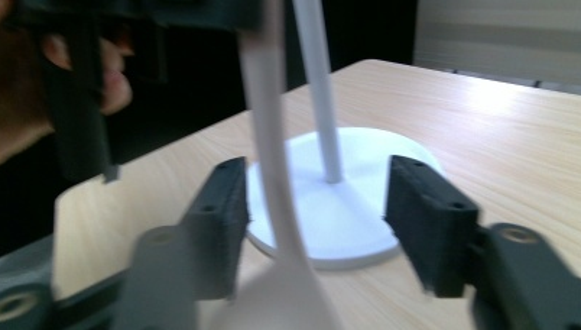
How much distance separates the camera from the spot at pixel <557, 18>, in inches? 45.5
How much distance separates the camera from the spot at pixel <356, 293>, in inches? 9.1
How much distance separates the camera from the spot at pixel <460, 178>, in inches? 12.2
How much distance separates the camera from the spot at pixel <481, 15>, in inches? 53.1
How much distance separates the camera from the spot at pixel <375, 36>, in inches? 43.9
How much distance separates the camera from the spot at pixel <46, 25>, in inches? 5.9
